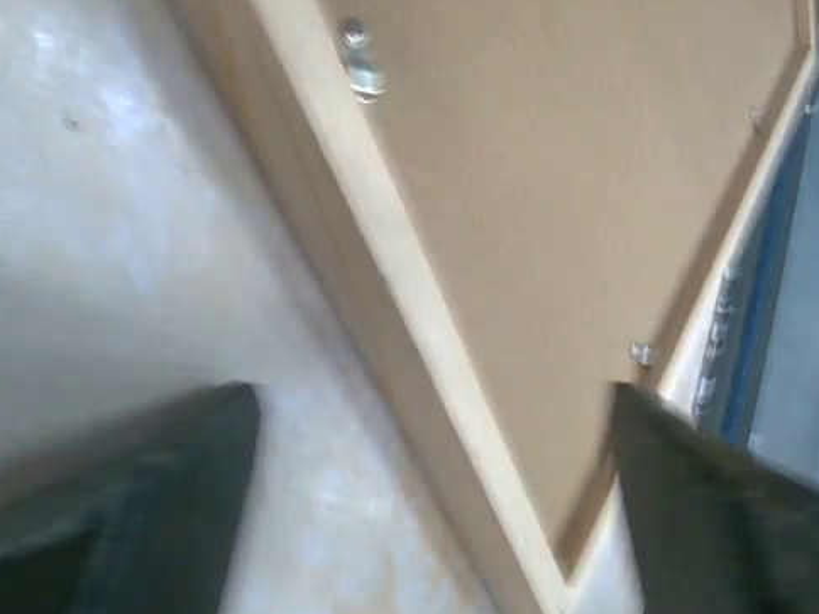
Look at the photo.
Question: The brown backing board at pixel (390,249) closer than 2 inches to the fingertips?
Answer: yes

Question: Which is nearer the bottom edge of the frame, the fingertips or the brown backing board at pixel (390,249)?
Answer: the fingertips

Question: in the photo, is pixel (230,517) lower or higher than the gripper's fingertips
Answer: lower

